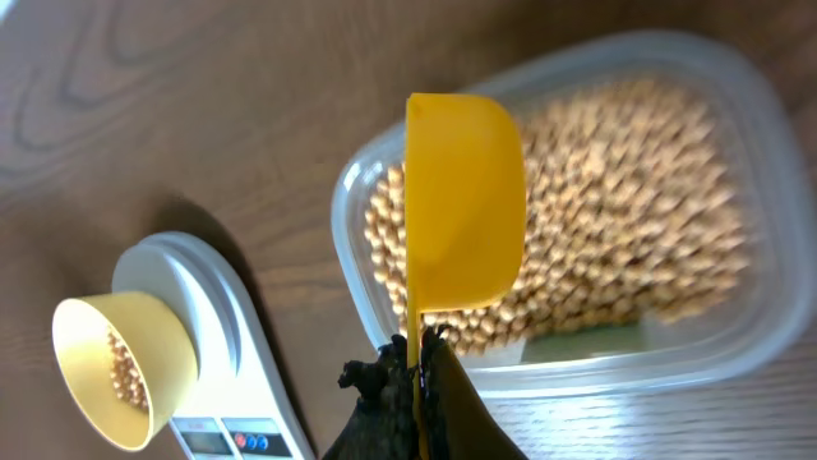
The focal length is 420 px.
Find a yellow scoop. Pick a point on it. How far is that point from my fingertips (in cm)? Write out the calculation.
Where the fingertips would meet: at (403, 380), depth ≈ 9.5 cm
Yellow scoop: at (464, 145), depth ≈ 10.4 cm
Ahead = object depth - fingertip depth = 10.4 - 9.5 = 0.9 cm
Right of the fingertips ≈ 1.5 cm
Down from the fingertips ≈ -5.6 cm
Total distance = √(ahead² + right² + down²) = √(0.9² + 1.5² + (-5.6)²) = 5.9 cm
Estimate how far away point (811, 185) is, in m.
0.169
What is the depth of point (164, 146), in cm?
33.8
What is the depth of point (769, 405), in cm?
19.1
